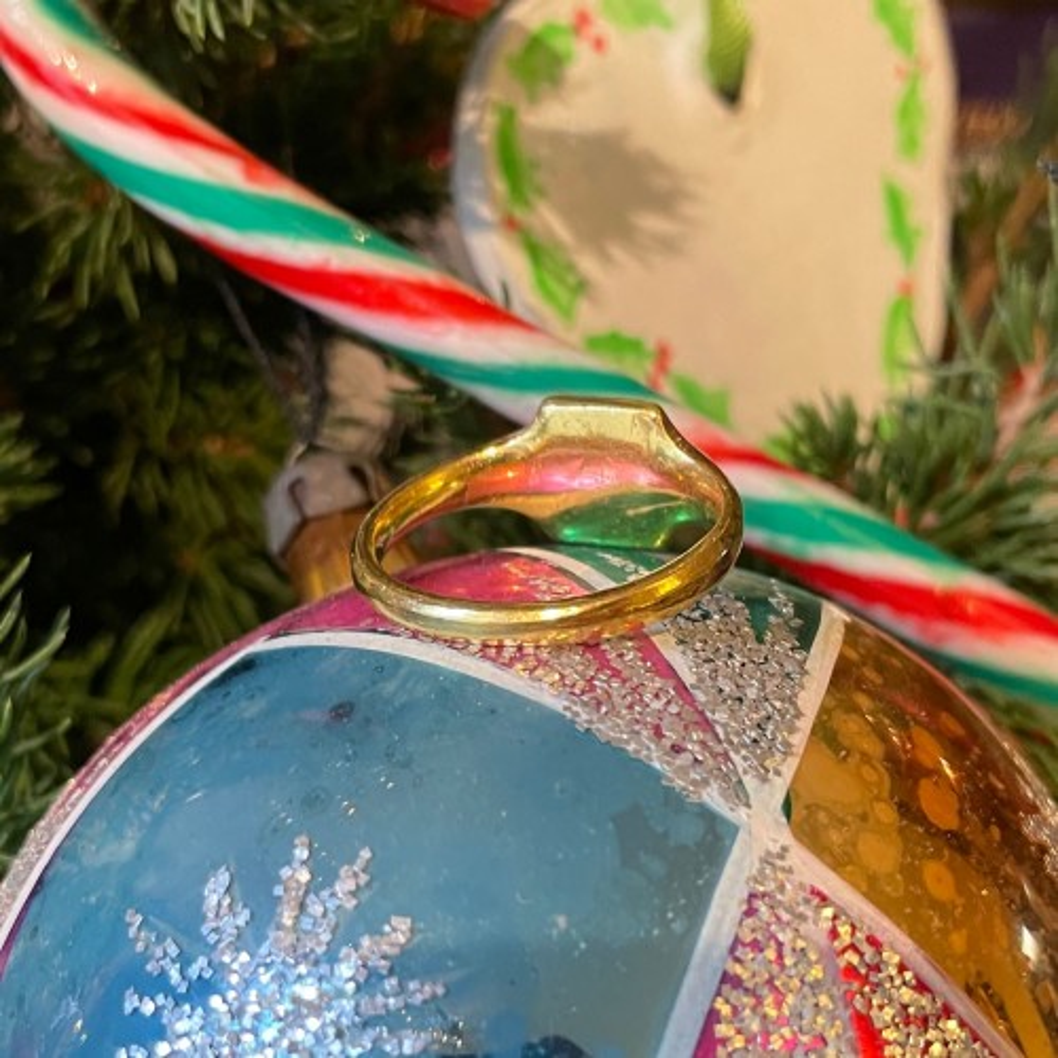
Question: What's the physical length of the gold signet ring at (570, 504)? Reply in plain English.
Answer: I'd guess 0.8 inches.

